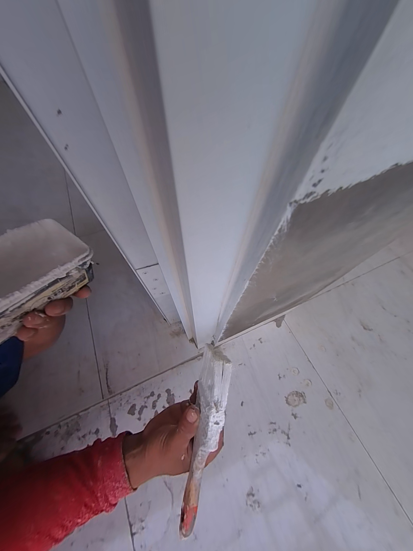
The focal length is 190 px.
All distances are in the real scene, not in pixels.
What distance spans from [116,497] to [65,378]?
0.31m

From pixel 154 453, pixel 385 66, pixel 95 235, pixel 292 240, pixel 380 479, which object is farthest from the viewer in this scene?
pixel 95 235

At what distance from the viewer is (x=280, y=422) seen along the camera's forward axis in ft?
1.43

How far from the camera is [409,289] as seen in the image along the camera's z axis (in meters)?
0.60

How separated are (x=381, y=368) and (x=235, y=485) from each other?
1.492 feet

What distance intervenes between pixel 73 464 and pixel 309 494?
0.46m

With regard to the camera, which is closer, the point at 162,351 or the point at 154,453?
the point at 154,453

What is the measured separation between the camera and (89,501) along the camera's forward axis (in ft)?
0.75

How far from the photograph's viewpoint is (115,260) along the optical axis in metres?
0.60

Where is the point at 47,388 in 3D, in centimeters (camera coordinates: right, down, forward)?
(-37.3, 26.6, 44.1)

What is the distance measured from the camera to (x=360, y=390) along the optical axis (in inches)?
18.50

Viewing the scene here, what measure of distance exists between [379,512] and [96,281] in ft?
2.75

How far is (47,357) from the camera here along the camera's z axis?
0.47 metres

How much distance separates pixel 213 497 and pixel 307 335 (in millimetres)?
414

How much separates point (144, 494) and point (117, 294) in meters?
0.44

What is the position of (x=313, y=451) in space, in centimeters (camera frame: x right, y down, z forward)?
(23.5, 38.9, 41.4)

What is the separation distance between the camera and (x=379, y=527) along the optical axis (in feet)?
1.21

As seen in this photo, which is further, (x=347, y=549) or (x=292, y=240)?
(x=347, y=549)

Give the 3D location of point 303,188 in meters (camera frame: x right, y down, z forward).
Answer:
(0.032, -0.029, 0.062)

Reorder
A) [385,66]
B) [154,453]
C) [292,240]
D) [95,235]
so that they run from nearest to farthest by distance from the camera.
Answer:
[385,66]
[292,240]
[154,453]
[95,235]

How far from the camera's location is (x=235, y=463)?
402mm

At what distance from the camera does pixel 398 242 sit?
0.67 m

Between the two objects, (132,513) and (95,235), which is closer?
(132,513)
